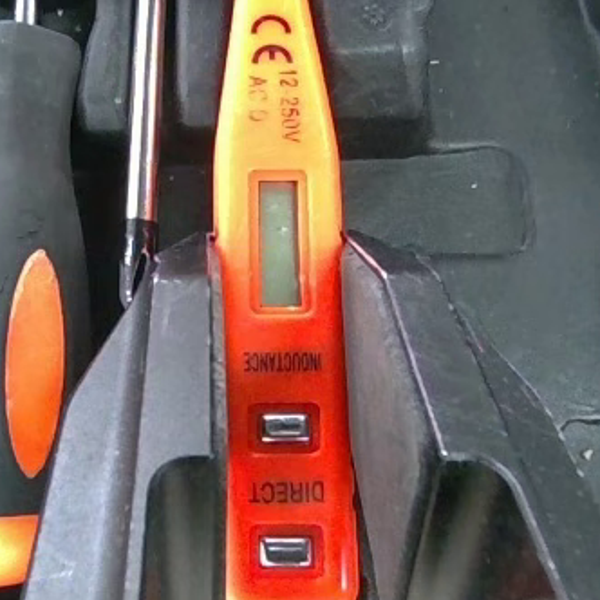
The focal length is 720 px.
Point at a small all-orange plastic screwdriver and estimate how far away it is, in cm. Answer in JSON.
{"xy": [293, 546], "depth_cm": 8.4}
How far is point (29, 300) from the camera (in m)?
0.100
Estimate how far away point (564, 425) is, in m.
0.108
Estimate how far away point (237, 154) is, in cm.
9.5
